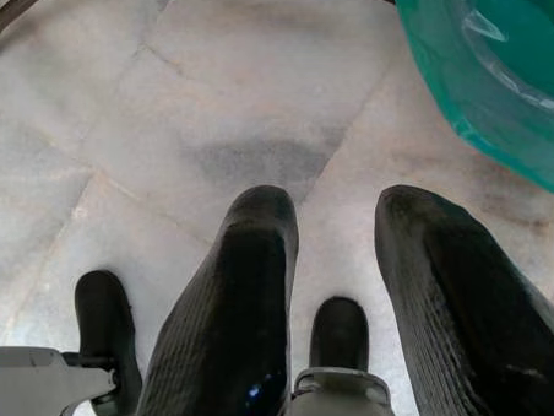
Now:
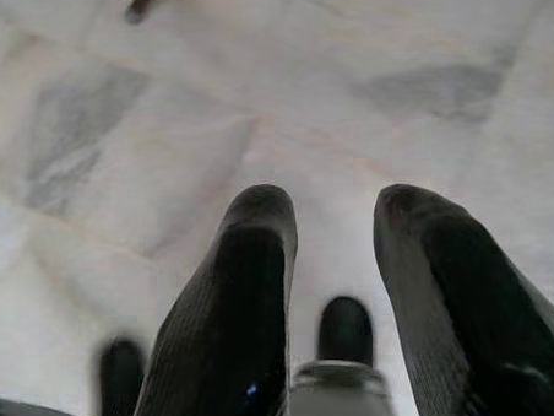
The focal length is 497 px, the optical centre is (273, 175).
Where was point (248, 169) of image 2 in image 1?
[76, 224]
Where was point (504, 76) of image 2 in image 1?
[328, 156]
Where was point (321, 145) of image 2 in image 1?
[147, 207]
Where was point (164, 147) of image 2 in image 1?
[1, 193]
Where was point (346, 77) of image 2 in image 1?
[180, 141]
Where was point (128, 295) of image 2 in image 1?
out of view
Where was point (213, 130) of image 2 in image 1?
[49, 181]
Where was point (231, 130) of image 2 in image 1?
[65, 183]
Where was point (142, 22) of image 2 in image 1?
out of view
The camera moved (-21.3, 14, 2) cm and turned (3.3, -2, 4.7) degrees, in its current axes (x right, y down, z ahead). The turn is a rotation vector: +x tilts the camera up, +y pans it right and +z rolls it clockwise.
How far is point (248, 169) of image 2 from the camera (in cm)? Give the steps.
Same point in image 1: (76, 224)
Lens distortion: small
Corrected for the turn = (76, 224) rotated by (-3.3, 2, -4.7) degrees = (100, 267)
Disparity in x = 100 - 248 = -148 px
Pixels from centre = 100 - 273 = -173 px
Depth = (focal length * move right - pixels from centre * move ahead) / disparity = (497 * (-21.3) - (-173) * 2) / (-148) = (-10586.1 - (-346)) / (-148) = -10240.1 / (-148) = 69.2 cm
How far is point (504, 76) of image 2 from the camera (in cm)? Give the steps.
Same point in image 1: (328, 156)
Lens distortion: small
Corrected for the turn = (328, 156) rotated by (-3.3, 2, -4.7) degrees = (345, 179)
Disparity in x = 345 - 504 = -159 px
Pixels from centre = 345 - 273 = 72 px
Depth = (focal length * move right - pixels from centre * move ahead) / disparity = (497 * (-21.3) - 72 * 2) / (-159) = (-10586.1 - 144) / (-159) = -10730.1 / (-159) = 67.5 cm
